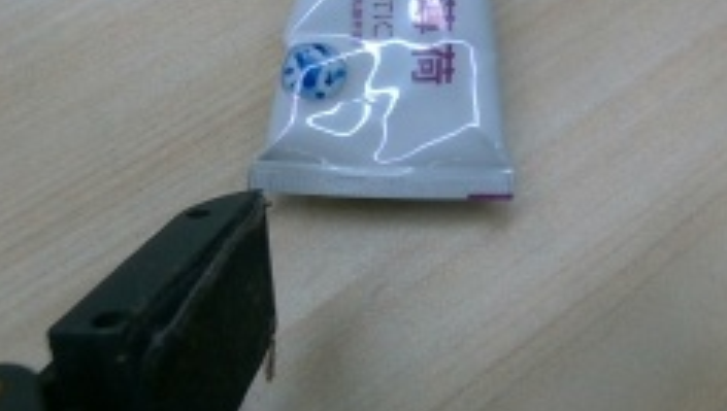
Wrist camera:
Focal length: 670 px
checking depth order, point <85, 50> or point <567, 304> nearer the camera?
point <567, 304>
How far does point <487, 10> sit from point <459, 103>?
22 mm
Quick one: point <150, 106> nearer the lens than point <403, 115>? Write 1 for yes and 0 for no.
0
